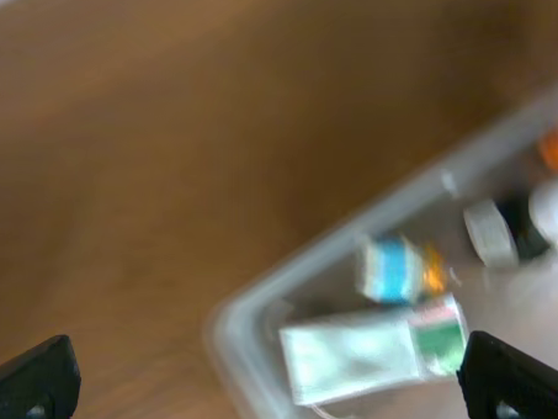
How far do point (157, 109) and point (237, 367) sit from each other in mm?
224

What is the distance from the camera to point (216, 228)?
322 mm

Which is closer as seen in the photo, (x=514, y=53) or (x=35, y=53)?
(x=514, y=53)

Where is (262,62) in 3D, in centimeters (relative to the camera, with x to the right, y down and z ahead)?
(-1.4, -12.7, 34.7)

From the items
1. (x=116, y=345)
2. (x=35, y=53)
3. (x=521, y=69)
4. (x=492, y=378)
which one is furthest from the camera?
(x=35, y=53)

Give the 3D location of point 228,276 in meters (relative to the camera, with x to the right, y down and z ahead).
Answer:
(-0.040, 0.053, 0.314)

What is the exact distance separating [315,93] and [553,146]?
0.194m

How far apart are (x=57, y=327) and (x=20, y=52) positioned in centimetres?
25.2

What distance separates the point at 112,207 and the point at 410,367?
0.849 ft

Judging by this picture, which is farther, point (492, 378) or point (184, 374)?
point (184, 374)

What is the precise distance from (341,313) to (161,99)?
0.234 meters

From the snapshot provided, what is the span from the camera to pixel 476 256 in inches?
11.99

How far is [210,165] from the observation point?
33.2 centimetres

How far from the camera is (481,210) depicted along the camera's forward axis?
1.018ft

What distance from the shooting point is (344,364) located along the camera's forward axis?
0.865 feet

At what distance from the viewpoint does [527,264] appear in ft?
0.989

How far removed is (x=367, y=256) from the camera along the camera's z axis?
0.889 feet

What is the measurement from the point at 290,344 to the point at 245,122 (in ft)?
0.595

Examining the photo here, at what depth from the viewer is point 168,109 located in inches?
13.56

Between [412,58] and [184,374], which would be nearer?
[184,374]

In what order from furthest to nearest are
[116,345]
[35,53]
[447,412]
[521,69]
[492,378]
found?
[35,53], [521,69], [116,345], [447,412], [492,378]

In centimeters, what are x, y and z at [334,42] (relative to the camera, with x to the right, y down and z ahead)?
(4.8, -14.4, 34.6)

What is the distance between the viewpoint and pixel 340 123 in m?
0.332
